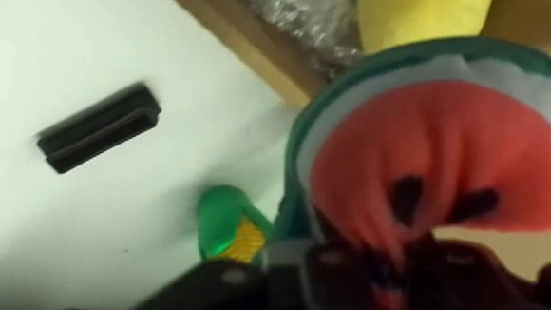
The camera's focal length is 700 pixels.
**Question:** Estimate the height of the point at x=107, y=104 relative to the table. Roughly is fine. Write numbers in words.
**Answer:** zero centimetres

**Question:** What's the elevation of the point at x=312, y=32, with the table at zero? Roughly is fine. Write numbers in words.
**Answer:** nine centimetres

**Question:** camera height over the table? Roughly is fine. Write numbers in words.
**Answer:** thirty-two centimetres

